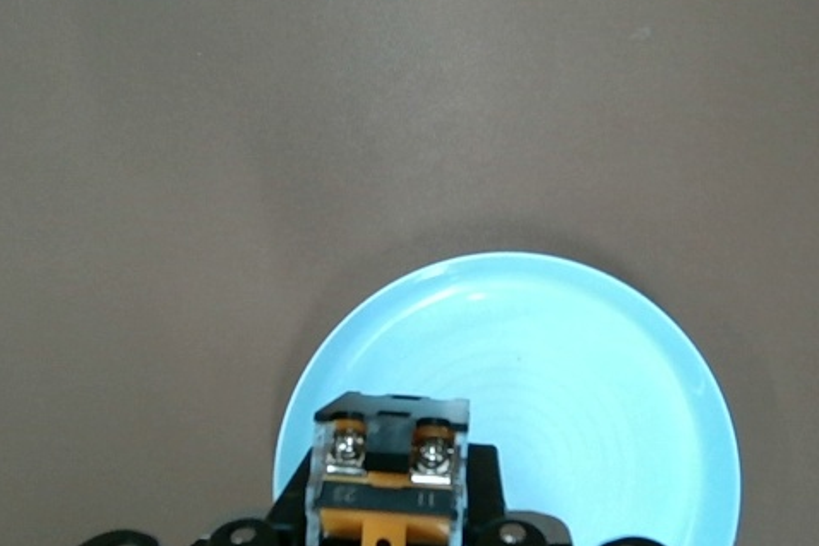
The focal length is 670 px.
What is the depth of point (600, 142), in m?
0.288
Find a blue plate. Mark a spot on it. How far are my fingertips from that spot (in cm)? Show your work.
Where the fingertips would meet: pixel (398, 506), depth ≈ 16.4 cm
Blue plate: pixel (591, 385), depth ≈ 27.8 cm
Ahead = object depth - fingertip depth = 27.8 - 16.4 = 11.4 cm
Right of the fingertips ≈ 7.4 cm
Down from the fingertips ≈ -0.8 cm
Distance = sqrt(ahead^2 + right^2 + down^2) = sqrt(11.4^2 + 7.4^2 + (-0.8)^2) = 13.6 cm
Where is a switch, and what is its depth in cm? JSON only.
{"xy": [389, 486], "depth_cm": 13.0}
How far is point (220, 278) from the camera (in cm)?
28.1
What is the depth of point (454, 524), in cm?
12.5
